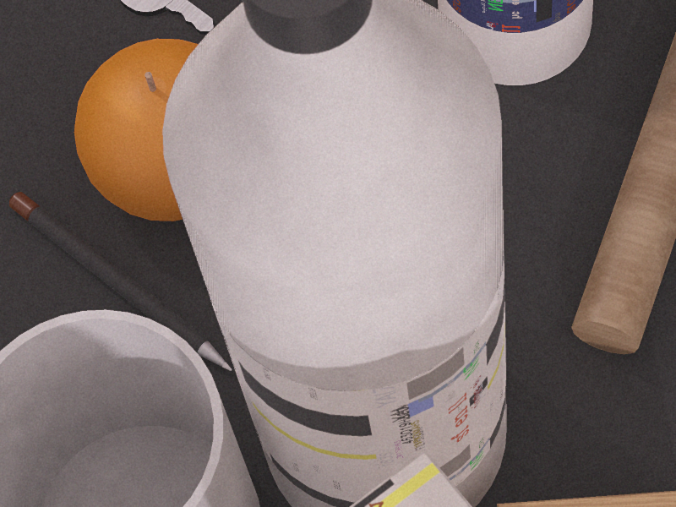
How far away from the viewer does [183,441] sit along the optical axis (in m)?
0.741

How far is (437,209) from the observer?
20.04 inches

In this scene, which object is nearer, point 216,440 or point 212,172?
point 212,172

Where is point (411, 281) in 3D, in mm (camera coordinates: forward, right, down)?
(524, 19, 7)

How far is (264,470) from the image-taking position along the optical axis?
2.421ft

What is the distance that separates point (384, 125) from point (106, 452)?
0.289 meters

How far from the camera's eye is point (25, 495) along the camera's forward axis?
71.3cm

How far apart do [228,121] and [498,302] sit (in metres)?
0.139

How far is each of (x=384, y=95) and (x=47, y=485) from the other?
30.1 cm

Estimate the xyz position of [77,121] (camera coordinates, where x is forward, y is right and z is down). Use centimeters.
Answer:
(75.2, -9.6, -4.9)

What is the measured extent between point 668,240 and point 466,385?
157 millimetres

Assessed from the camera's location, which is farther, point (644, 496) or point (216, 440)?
point (644, 496)

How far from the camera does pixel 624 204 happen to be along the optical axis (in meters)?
0.745

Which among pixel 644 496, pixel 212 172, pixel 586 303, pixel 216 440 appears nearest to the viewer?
pixel 212 172

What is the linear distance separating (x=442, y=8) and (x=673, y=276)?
0.134 meters

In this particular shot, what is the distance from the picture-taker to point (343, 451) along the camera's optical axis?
2.071ft

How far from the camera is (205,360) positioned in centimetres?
75.8

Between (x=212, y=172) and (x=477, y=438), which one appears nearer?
(x=212, y=172)

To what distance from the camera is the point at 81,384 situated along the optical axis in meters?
0.698

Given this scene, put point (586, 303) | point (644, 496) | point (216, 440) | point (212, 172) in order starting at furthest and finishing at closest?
point (586, 303)
point (644, 496)
point (216, 440)
point (212, 172)

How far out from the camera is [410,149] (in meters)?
0.496

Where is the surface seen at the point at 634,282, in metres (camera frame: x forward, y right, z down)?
(0.730, 0.106, 0.010)

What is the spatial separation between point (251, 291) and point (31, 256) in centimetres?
26.6
